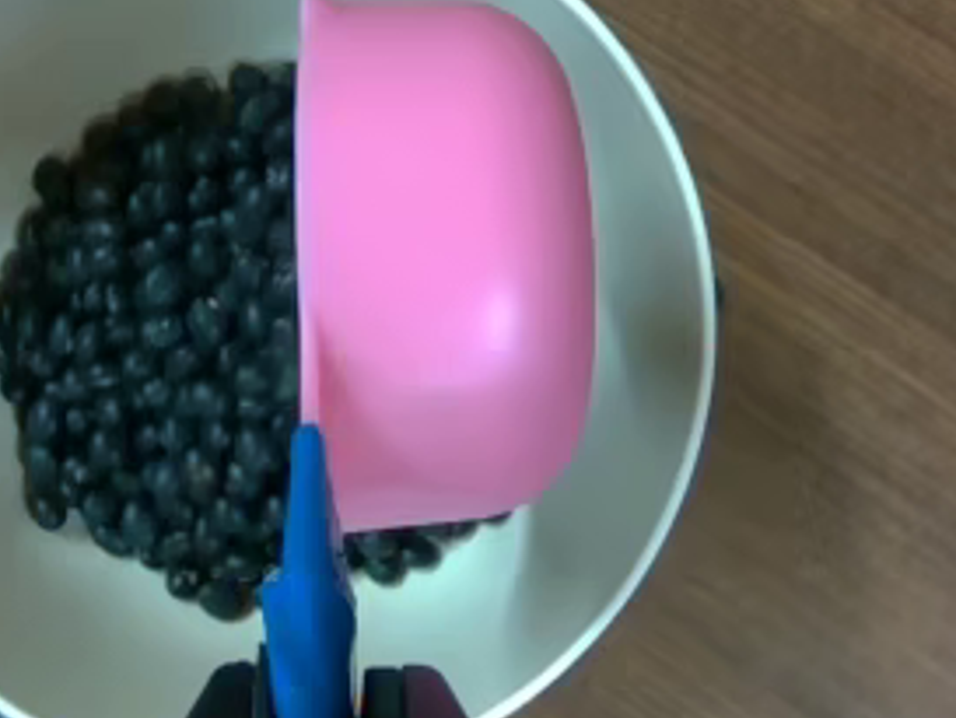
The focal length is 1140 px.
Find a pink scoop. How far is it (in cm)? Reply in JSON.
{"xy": [442, 225], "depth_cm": 12.9}
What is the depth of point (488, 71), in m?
0.14
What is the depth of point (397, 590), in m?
0.26
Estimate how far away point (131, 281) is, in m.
0.25
